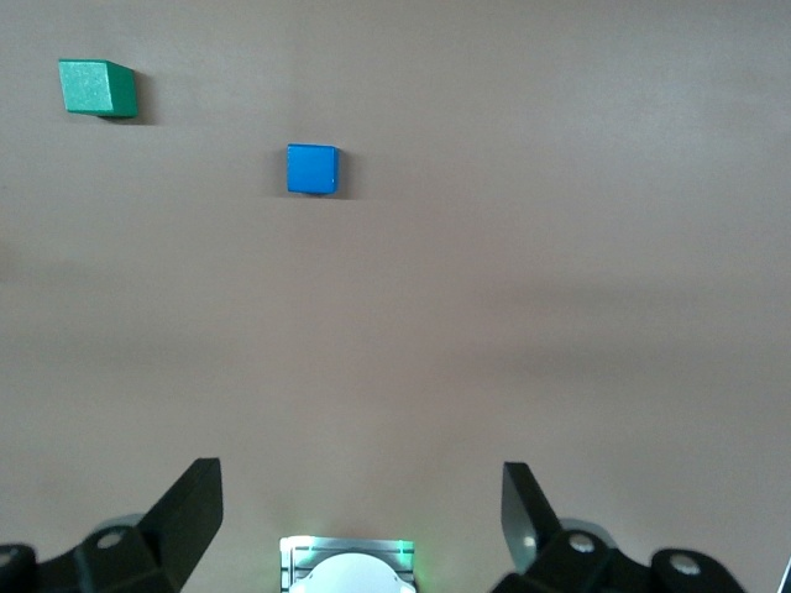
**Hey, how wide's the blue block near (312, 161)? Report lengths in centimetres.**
about 5.1 cm

